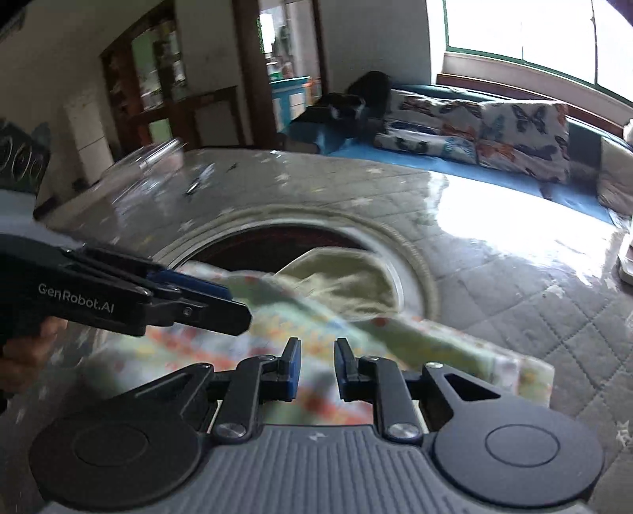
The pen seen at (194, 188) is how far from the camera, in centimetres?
45.5

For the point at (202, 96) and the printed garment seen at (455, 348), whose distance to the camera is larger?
point at (202, 96)

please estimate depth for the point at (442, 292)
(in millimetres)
227

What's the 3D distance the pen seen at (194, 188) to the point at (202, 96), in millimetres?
2308

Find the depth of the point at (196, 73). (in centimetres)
225.5

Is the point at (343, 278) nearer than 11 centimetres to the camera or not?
no

